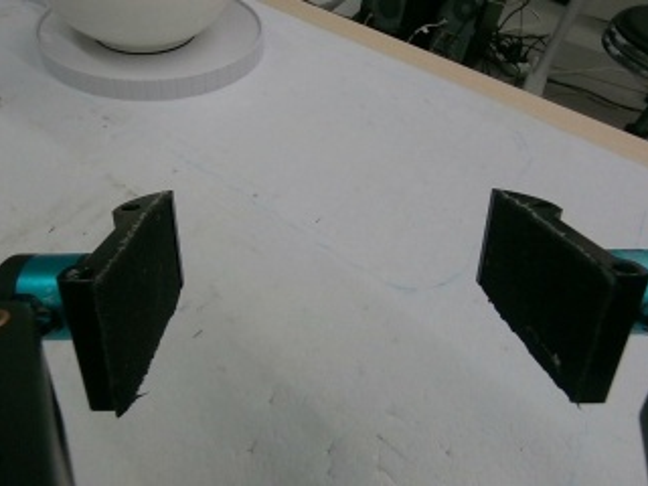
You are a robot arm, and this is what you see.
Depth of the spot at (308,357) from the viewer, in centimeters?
18.4

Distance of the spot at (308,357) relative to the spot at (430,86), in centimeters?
24.6

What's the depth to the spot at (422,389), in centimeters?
18.1

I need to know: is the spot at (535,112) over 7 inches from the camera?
yep

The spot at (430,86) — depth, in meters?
0.341

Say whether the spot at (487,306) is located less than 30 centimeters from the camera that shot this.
yep

